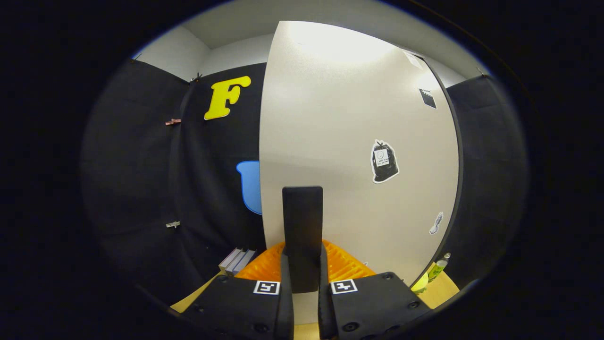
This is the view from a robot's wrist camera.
Prompt: Is the surface at (187,150) farther from the camera than the surface at (353,111)?
Options: No | Yes
Response: Yes

Prompt: How much depth separates the surface at (315,118) from the surface at (238,261)?
Options: 11.8 centimeters | 43.1 centimeters | 22.6 centimeters | 6.2 centimeters
Response: 22.6 centimeters

Prompt: Compute the depth of the surface at (281,148) in camera coordinates.
Options: 14.8 centimeters | 30.7 centimeters
Response: 14.8 centimeters

